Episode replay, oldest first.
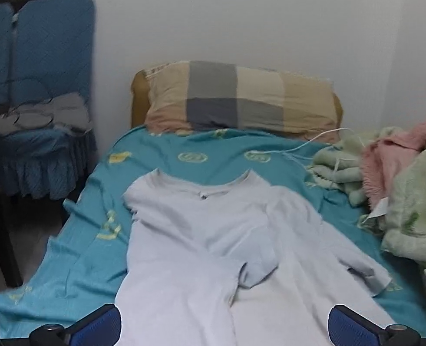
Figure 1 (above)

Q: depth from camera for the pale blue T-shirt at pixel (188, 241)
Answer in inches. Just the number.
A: 17.8
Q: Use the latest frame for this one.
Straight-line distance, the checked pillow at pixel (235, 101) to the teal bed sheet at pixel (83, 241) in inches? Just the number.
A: 30.3
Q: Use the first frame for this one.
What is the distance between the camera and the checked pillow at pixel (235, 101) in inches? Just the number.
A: 43.5
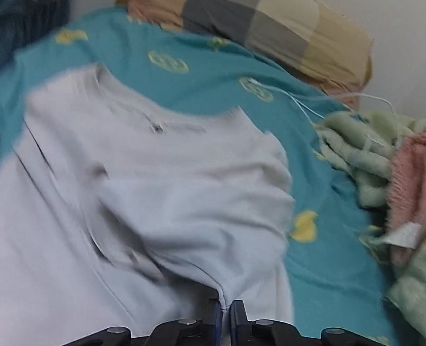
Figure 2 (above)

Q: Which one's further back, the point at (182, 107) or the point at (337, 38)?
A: point at (337, 38)
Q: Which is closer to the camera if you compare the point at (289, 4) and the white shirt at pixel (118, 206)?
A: white shirt at pixel (118, 206)
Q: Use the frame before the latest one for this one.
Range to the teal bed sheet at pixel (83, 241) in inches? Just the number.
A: 18.9
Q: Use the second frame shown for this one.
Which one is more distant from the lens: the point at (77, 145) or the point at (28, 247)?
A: point at (77, 145)
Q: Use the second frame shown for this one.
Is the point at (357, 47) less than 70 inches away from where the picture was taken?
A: Yes
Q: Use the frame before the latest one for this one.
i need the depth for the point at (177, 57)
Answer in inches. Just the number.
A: 51.0
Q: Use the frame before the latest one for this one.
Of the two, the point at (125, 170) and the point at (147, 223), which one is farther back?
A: point at (125, 170)
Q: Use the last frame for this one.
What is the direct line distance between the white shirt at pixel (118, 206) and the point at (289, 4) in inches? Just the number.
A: 32.4
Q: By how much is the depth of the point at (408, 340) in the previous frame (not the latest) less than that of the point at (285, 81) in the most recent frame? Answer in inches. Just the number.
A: 25.1
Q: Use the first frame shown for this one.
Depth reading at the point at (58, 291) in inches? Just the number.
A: 14.3
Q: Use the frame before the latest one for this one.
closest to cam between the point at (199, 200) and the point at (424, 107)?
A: point at (199, 200)
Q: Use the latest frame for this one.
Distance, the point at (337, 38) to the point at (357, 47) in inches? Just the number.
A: 3.4
